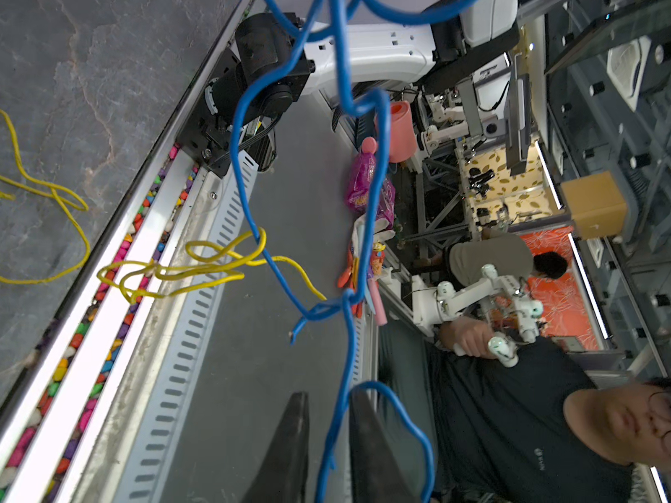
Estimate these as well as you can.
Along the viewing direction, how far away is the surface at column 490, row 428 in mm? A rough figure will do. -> 846 mm
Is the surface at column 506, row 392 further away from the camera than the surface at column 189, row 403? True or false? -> true
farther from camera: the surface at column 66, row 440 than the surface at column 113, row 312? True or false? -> false
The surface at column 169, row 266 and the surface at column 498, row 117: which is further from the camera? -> the surface at column 498, row 117
